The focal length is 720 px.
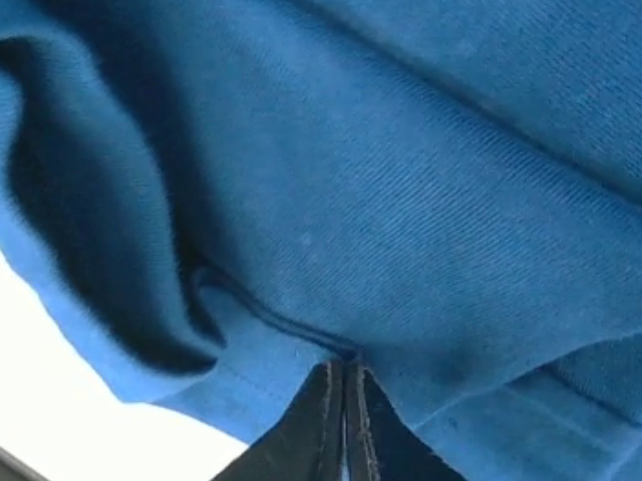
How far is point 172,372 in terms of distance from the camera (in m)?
0.154

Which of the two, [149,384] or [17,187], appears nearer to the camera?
[17,187]

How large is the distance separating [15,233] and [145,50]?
41mm

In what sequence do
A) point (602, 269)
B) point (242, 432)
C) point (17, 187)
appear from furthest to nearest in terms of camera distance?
1. point (242, 432)
2. point (17, 187)
3. point (602, 269)

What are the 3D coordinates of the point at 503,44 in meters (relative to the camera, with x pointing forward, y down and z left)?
(0.099, -0.026, -0.025)

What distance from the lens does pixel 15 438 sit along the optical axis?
30.7 cm

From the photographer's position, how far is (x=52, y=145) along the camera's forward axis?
130mm

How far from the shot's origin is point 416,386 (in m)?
0.141

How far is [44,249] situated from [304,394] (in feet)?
0.184

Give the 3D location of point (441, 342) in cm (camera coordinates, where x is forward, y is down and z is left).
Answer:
(13.1, 1.9, -2.2)

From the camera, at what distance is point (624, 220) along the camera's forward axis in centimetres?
10.1

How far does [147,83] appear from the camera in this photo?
130mm

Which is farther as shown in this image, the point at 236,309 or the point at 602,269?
the point at 236,309

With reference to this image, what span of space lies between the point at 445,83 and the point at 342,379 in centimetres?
5.9

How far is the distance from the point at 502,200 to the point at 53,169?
80 mm

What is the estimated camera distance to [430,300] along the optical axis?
12.5 cm

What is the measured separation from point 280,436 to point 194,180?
5.8 centimetres

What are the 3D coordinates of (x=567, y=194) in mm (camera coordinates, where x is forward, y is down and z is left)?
(103, -7, -36)

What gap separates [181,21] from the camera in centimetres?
11.8

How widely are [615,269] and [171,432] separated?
17.0 cm

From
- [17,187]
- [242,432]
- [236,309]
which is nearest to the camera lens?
[17,187]

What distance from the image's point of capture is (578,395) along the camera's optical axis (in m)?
0.125

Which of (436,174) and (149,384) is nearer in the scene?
(436,174)
